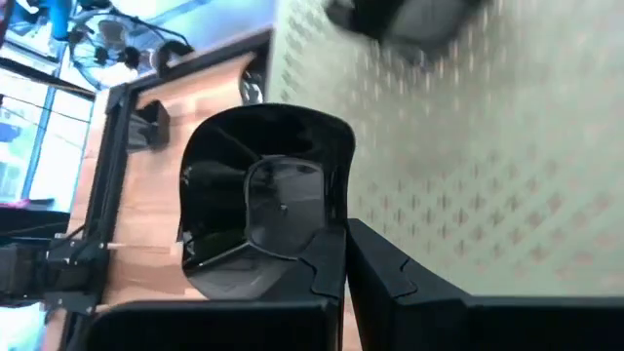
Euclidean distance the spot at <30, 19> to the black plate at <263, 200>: 375.9 cm
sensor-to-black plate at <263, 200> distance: 12.3 cm
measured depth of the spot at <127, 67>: 180.3 cm
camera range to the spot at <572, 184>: 26.0 cm
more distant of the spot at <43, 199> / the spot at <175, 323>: the spot at <43, 199>
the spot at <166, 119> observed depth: 56.7 cm
